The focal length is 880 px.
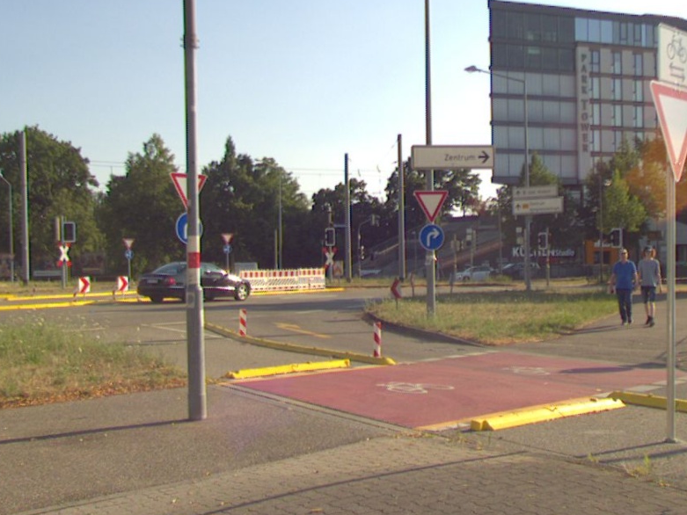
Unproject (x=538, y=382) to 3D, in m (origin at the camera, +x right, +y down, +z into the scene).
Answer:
(2.38, 1.48, 10.63)

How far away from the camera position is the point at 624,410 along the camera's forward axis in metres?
8.45

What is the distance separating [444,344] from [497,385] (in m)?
6.40

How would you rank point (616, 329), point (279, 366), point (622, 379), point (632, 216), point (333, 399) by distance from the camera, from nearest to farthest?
point (333, 399) → point (622, 379) → point (279, 366) → point (616, 329) → point (632, 216)

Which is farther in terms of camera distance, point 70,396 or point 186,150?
point 70,396

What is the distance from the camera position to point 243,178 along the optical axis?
75241 mm

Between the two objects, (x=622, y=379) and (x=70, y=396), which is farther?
(x=622, y=379)

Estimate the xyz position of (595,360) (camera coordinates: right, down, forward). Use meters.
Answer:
(3.87, 1.54, 13.39)

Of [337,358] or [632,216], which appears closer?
[337,358]

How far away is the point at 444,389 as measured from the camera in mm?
9935

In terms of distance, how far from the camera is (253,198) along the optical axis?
75.8m

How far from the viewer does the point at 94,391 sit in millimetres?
9822

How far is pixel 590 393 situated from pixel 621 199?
61.6 meters

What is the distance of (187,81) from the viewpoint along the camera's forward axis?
27.0 ft

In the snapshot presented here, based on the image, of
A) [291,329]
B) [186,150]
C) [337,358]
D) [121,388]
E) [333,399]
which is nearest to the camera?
[186,150]

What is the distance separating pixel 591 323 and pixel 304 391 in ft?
42.9

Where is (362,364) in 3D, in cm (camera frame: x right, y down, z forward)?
(29, 152, 1286)

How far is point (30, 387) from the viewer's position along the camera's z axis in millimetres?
9806

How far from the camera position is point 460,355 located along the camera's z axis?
14.4 meters

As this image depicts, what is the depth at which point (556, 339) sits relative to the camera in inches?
680

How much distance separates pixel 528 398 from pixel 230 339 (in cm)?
927

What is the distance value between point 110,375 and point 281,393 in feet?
7.26

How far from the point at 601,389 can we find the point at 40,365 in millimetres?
7009
